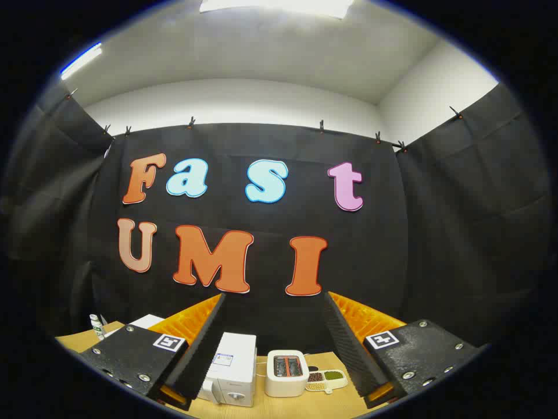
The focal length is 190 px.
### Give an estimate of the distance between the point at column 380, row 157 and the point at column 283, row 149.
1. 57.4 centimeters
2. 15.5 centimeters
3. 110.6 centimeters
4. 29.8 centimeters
1.

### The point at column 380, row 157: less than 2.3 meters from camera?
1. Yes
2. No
1.

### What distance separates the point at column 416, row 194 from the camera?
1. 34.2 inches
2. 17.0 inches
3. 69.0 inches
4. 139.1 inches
1.

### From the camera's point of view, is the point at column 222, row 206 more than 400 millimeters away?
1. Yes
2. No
1.

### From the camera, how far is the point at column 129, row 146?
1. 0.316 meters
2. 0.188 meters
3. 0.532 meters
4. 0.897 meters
4.

